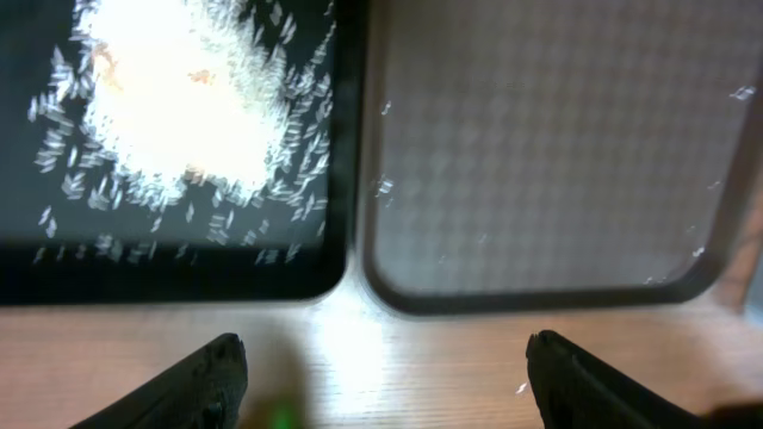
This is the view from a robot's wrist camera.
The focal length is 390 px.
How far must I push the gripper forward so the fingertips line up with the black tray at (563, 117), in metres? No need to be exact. Approx. 0.19 m.
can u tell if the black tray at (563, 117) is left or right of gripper Should be right.
